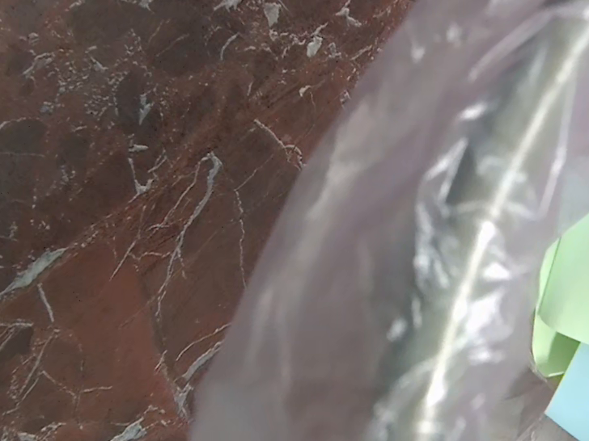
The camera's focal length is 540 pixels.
Query: How far is point (86, 200) from point (121, 110) in centimetres?
Result: 5.4cm
Query: how far apart point (219, 26) and point (8, 419)
Measure in centimetres.
Result: 24.3cm
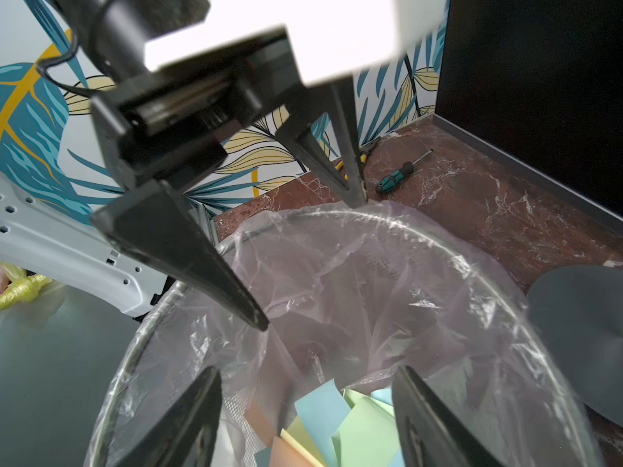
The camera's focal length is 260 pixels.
Query: How far is point (508, 136) from point (386, 386) in centimetres?
Result: 29.6cm
Query: how far apart point (25, 407) and point (145, 442)
Measure in centimetres.
Result: 62.8cm
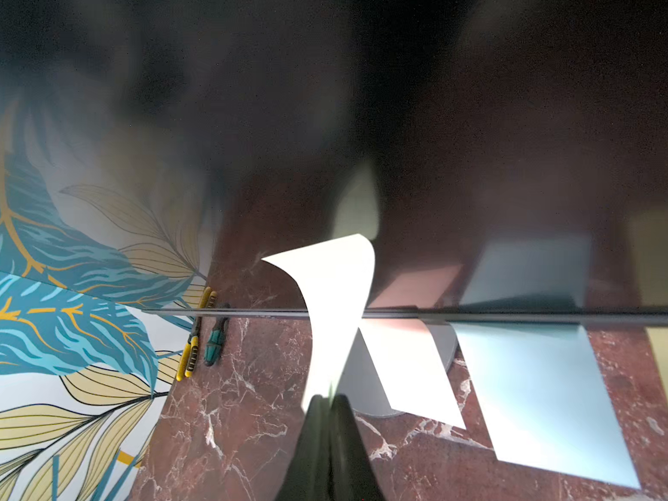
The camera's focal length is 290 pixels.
Query: How far is point (90, 462) from point (292, 427) in centimetres?
Result: 52.2cm
Query: how far apart point (594, 267) and point (90, 372)
Measure in centimetres.
Result: 82.6cm
